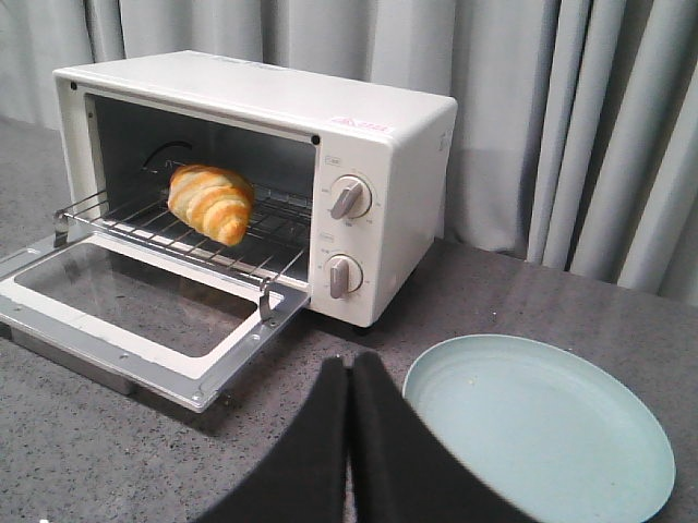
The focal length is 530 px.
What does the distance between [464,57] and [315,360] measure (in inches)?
16.95

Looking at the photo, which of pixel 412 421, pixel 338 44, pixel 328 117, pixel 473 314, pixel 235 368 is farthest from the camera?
pixel 338 44

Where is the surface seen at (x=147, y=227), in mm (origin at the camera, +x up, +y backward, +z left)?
(26, -608, 233)

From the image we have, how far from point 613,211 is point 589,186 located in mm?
42

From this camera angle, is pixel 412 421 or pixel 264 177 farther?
pixel 264 177

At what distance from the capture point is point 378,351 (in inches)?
20.15

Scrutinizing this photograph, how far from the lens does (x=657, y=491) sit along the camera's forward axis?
14.71 inches

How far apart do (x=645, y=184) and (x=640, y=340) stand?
191 millimetres

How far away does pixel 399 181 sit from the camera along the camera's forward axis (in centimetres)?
45.2

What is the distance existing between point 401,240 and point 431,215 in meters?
0.10

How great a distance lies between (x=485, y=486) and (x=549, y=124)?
2.090 feet

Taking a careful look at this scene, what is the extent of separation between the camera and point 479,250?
2.370ft

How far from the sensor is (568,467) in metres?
0.40

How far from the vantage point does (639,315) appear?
614mm

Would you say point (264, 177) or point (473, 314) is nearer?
point (473, 314)

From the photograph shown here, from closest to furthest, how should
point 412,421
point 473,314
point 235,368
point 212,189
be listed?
point 412,421 < point 235,368 < point 212,189 < point 473,314

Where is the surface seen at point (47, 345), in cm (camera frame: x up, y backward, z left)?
(-8.4, -46.9, 26.6)

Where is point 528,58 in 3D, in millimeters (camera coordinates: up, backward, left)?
(224, -628, -205)

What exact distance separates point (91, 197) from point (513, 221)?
0.52 m

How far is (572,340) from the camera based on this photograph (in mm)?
556

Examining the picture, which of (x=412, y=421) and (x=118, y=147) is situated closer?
(x=412, y=421)

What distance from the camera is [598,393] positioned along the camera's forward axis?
1.523 feet

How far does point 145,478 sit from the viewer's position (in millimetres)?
366
